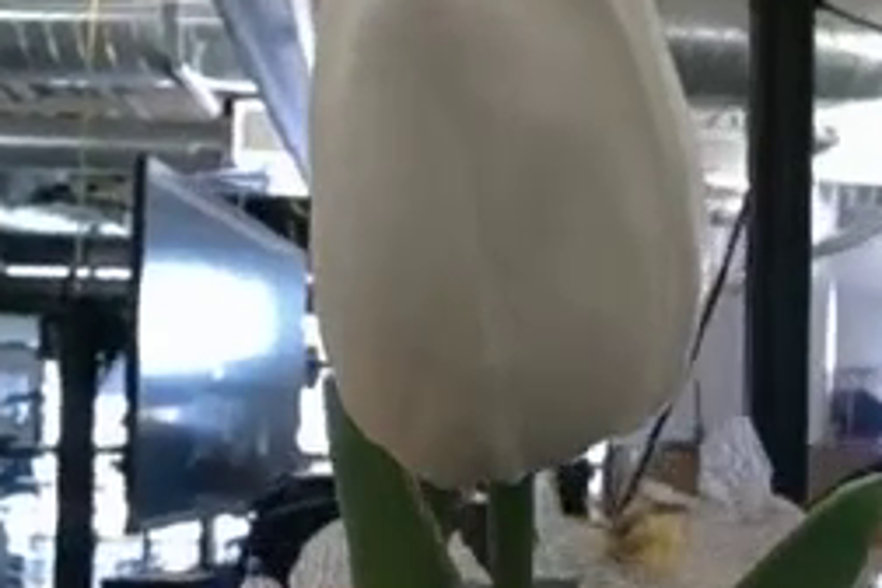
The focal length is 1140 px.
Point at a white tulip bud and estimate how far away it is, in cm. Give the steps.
Position in the image: (495, 152)
Edges: (313, 173), (698, 173)
Span in the image = 698 - 313 = 385 px
Real span ≈ 3.5 cm
Depth = focal length * real span / span in the image = 1140 * 3.5 / 385 = 10.4 cm
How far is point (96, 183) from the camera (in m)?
5.407
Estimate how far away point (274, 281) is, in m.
1.687
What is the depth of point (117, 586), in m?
1.423
